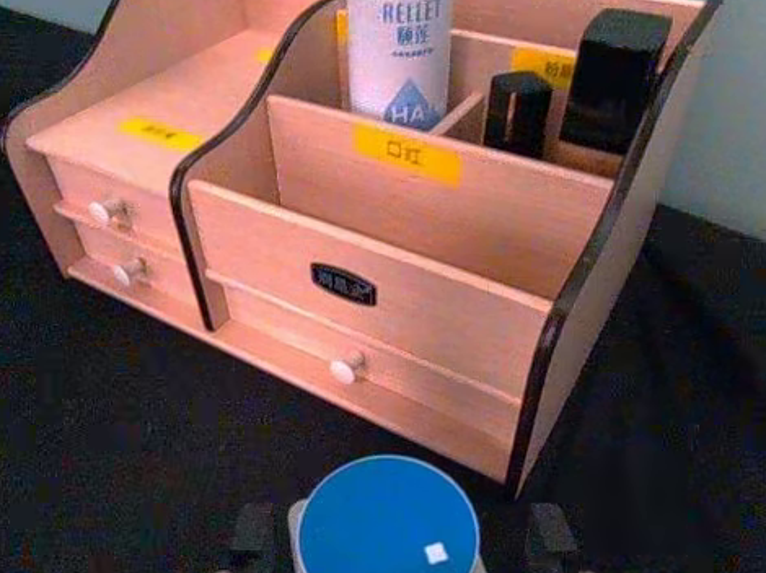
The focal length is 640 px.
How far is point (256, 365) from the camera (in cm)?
30.9
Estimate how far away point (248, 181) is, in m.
0.301
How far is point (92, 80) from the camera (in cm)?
33.4
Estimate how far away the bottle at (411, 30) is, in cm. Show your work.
True size ≈ 4.1 cm
Edges: (349, 30), (450, 30)
Size in the image = 450 - 349 = 101 px
Distance from the camera = focal length · true size / size in the image = 640 · 4.1 / 101 = 26.0 cm
